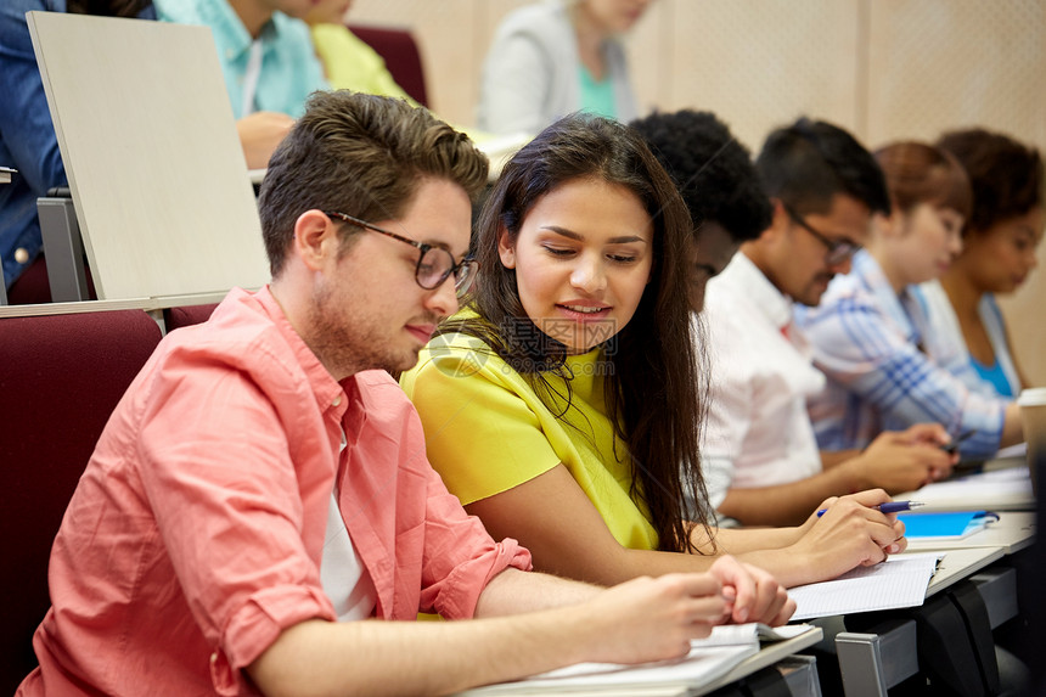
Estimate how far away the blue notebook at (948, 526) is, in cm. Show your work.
Edges: (898, 518), (999, 516)
Real span ~ 11.2 cm
Apparent span = sqrt((999 - 898)**2 + (518 - 516)**2) = 101 px
Focal length ~ 2910 px
Depth = focal length * real span / apparent span = 2910 * 11.2 / 101 = 322.7 cm
